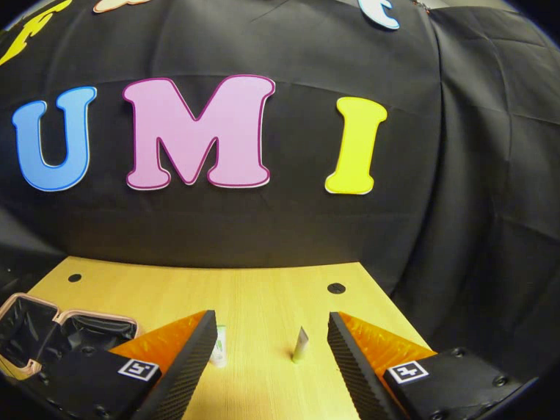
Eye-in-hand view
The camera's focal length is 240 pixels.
How far back from the lens is the spot at x=174, y=229?
Answer: 0.597m
How far into the scene is the spot at x=154, y=195, counting from the camera?
Answer: 0.540m
Say which is nearer to the lens: the spot at x=440, y=325 or the spot at x=264, y=80.
Answer: the spot at x=264, y=80
the camera and the spot at x=401, y=316 more than 0.82m apart? Answer yes or no.
Answer: no
Compute the norm of the vector from the spot at x=174, y=229 to the spot at x=440, y=325.
Answer: 1.100m
Is the spot at x=246, y=117 nearer the camera than the spot at x=211, y=377, or is it the reverse?
Answer: the spot at x=211, y=377
I want to know how far the spot at x=154, y=195 is from the spot at x=211, y=377.
Answer: 0.497m
